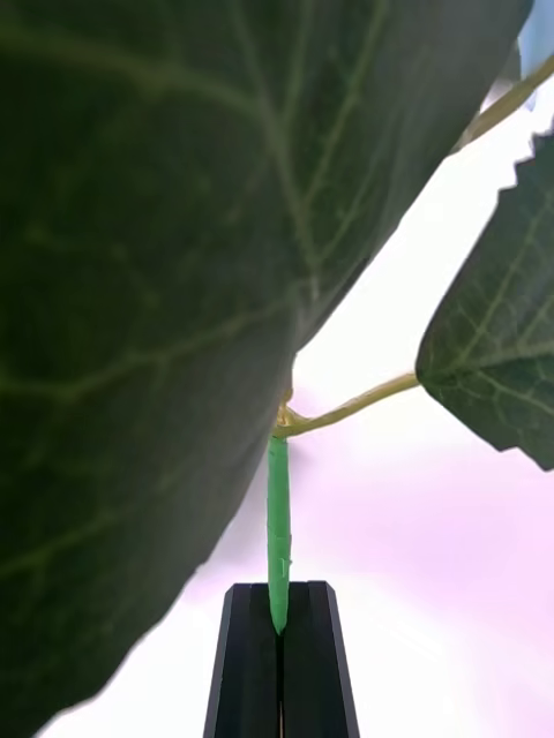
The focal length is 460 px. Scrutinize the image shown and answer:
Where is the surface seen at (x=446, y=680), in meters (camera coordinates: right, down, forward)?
(0.109, 0.193, 0.279)

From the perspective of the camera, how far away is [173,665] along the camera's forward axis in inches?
13.16

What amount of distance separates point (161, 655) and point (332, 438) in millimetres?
213

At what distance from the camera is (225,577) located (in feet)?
1.058

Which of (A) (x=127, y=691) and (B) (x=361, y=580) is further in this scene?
(A) (x=127, y=691)

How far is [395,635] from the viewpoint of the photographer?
0.288 m

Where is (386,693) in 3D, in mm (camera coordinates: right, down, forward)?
(74, 209, 289)

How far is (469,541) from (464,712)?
10.5 centimetres

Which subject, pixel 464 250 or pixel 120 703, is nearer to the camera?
pixel 464 250

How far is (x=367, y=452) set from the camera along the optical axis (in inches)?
11.59

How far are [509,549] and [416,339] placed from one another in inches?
5.43

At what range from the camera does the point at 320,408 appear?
0.997 ft

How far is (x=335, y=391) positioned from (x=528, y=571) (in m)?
0.156

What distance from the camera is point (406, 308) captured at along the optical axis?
0.288 metres

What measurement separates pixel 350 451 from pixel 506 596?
125mm

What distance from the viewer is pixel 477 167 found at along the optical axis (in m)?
0.276

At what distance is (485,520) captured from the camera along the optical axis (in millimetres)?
273

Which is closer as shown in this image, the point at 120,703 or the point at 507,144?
the point at 507,144

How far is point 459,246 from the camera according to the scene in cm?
27.9

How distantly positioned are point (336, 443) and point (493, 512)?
0.103 meters

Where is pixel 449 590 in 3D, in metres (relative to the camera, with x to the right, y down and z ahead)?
(0.111, 0.137, 0.279)
